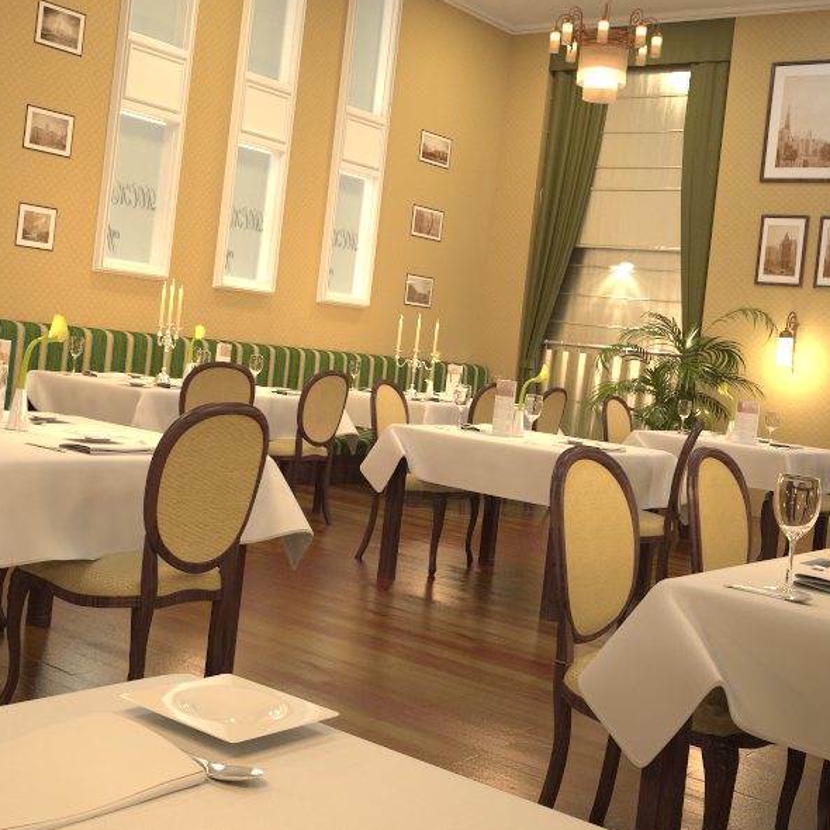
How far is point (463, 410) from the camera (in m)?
6.233
